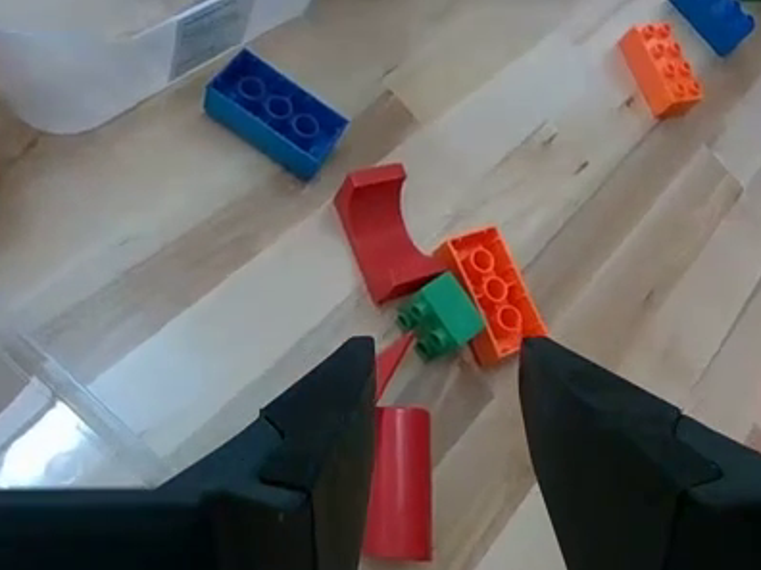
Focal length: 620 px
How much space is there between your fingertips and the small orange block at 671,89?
391 mm

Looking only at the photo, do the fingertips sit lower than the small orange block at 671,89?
yes

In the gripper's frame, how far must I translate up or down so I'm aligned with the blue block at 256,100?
25 mm up

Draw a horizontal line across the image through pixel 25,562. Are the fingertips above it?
yes

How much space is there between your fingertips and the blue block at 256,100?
236 mm

